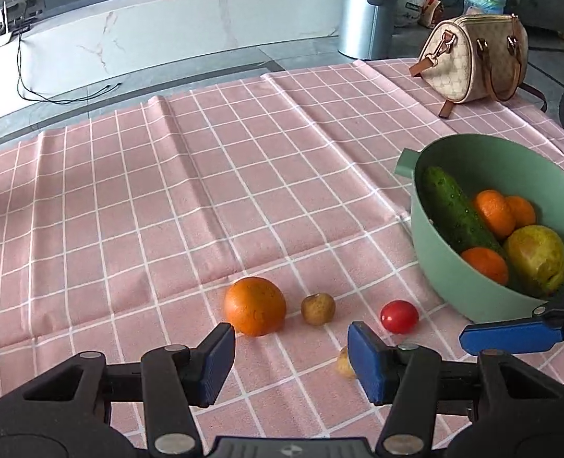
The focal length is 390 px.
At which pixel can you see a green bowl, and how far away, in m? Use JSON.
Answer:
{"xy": [455, 279], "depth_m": 0.244}

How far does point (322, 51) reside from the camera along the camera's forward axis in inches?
64.37

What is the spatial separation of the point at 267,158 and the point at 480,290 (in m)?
0.267

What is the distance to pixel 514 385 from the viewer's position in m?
0.077

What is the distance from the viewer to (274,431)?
0.229 m

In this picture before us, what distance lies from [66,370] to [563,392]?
11.5 cm

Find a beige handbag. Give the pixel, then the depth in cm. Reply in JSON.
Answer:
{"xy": [476, 56], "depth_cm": 47.6}

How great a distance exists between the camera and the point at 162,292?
11.71 inches

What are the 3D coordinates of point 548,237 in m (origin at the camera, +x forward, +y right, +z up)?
(0.268, 0.219, -0.005)

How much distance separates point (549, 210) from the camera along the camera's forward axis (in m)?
0.321

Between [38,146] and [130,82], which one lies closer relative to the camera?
[38,146]

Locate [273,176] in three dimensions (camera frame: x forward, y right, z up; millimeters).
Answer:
(398, -9, 54)

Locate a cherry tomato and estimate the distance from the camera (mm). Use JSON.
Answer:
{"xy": [399, 315], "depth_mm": 267}

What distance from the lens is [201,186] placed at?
384 millimetres

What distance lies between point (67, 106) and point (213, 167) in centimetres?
125.5

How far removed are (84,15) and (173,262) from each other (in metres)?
1.456

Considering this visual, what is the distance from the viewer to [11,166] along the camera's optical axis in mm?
417

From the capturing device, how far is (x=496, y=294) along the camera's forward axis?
21.9cm

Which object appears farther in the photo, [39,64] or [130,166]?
[39,64]

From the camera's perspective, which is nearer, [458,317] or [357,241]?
[458,317]
